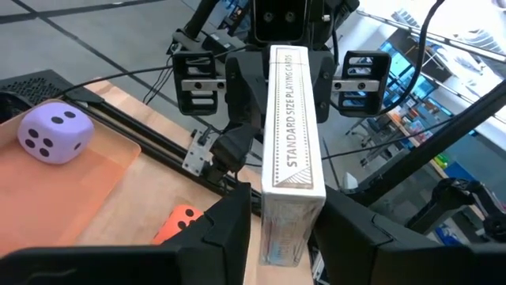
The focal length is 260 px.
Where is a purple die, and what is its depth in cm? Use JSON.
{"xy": [52, 135], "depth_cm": 41.7}
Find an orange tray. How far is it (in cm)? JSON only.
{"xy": [94, 178], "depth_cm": 48.6}
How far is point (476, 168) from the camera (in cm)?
358.4
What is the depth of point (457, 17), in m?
3.777
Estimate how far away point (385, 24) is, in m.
4.609
